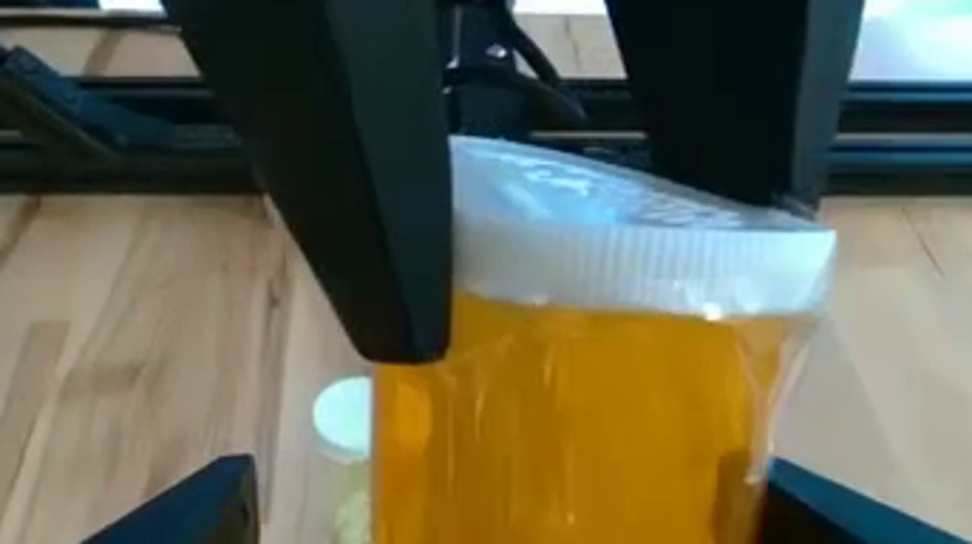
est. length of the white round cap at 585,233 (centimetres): 3.4
